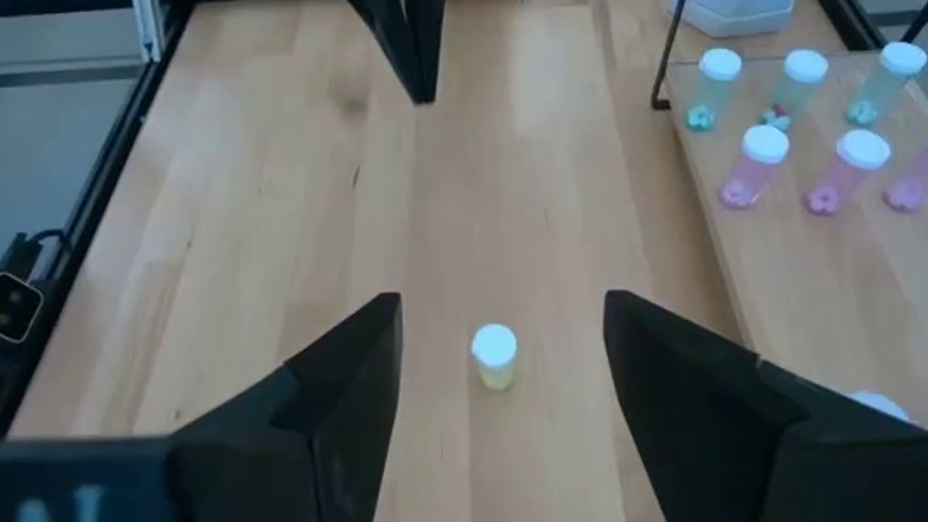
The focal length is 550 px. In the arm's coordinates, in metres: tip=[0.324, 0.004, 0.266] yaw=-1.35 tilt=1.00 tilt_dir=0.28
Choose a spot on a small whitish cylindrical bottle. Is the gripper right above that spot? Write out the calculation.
Small whitish cylindrical bottle: pixel (903, 58)
Going straight down, the gripper lands at: (521, 518)
Gap right in the image ≈ 0.284 m
Gap up in the image ≈ 0.265 m
Image right, in the arm's axes = (cos(yaw), sin(yaw)) = (cos(-1.35), sin(-1.35)) = (0.219, -0.976)
Image up, in the arm's axes = (-sin(yaw), cos(yaw)) = (0.976, 0.219)
Move = gap right × image right + gap up × image up = 0.284 × (0.219, -0.976) + 0.265 × (0.976, 0.219) = (0.321, -0.219) m
Goal = tip + move = (0.324, 0.004) + (0.321, -0.219) = (0.645, -0.215) m
Distance to move = √(0.321² + (-0.219)²) = 0.389 m
Lined up (within 0.02 m)? 0.389 ≥ 0.02, so no
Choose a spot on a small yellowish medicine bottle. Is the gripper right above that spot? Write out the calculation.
Small yellowish medicine bottle: pixel (494, 337)
Going straight down, the gripper lands at: (521, 518)
Gap right in the image ≈ -0.011 m
Gap up in the image ≈ 0.090 m
Image right, in the arm's axes = (cos(yaw), sin(yaw)) = (cos(-1.35), sin(-1.35)) = (0.219, -0.976)
Image up, in the arm's axes = (-sin(yaw), cos(yaw)) = (0.976, 0.219)
Move = gap right × image right + gap up × image up = -0.011 × (0.219, -0.976) + 0.090 × (0.976, 0.219) = (0.085, 0.030) m
Goal = tip + move = (0.324, 0.004) + (0.085, 0.030) = (0.409, 0.034) m
Distance to move = √(0.085² + 0.030²) = 0.090 m
Lined up (within 0.02 m)? 0.090 ≥ 0.02, so no
